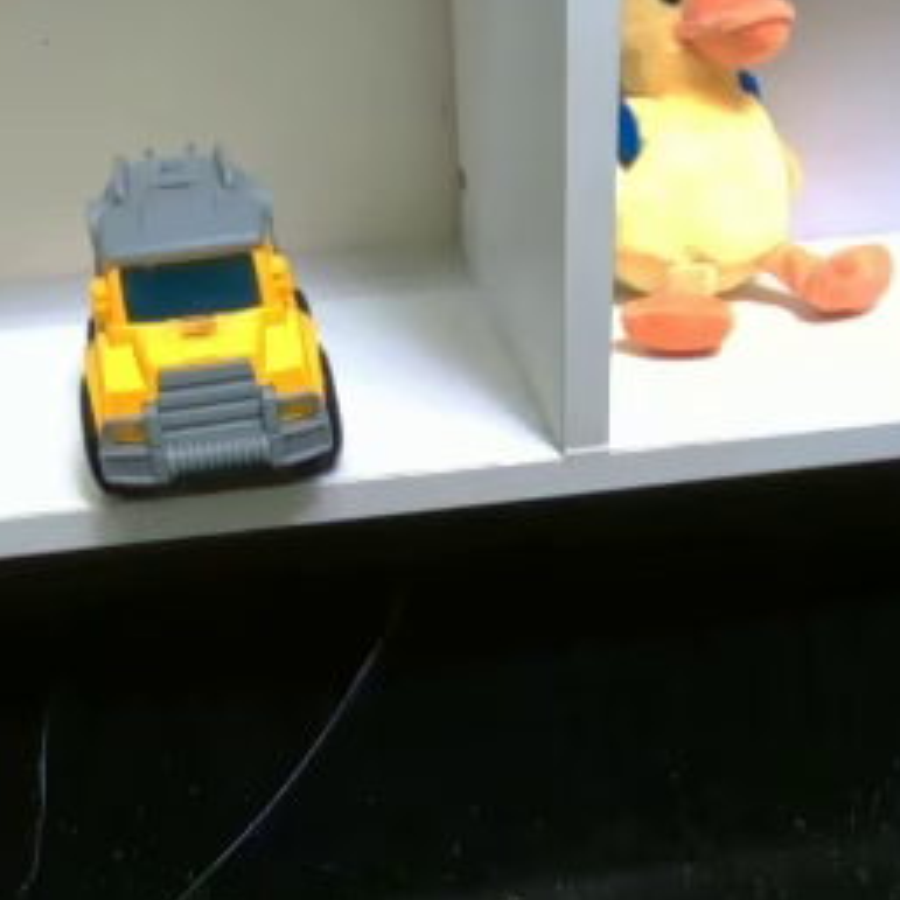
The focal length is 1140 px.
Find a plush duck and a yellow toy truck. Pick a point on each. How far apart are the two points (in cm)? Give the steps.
Plush duck: pixel (709, 162), depth ≈ 34.6 cm
Yellow toy truck: pixel (211, 407), depth ≈ 26.7 cm
Difference across the image ≈ 16.3 cm
Depth difference = 34.6 - 26.7 = 7.9 cm
Total distance = sqrt(difference across the image^2 + depth difference^2) = sqrt(16.3^2 + 7.9^2) = 18.1 cm
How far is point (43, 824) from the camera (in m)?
0.332
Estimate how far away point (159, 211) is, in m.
0.278
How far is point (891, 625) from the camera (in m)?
0.395
